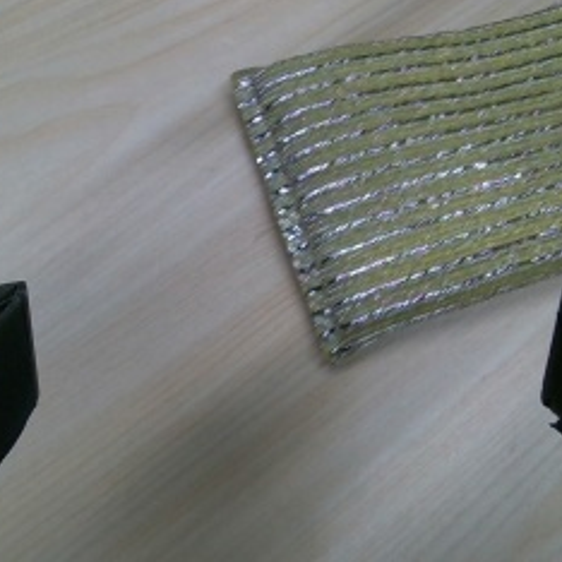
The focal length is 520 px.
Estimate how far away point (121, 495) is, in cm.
13.6
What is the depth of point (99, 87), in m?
0.169
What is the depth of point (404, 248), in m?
0.149
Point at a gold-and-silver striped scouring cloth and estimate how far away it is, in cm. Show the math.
Location: (459, 150)
Edge pixels: (425, 37), (506, 288)
Size in the image = √((506 − 425)² + (288 − 37)²) = 264 px
Actual size ≈ 8.4 cm
Distance from the camera = focal length × actual size / size in the image = 520 × 8.4 / 264 = 16.5 cm
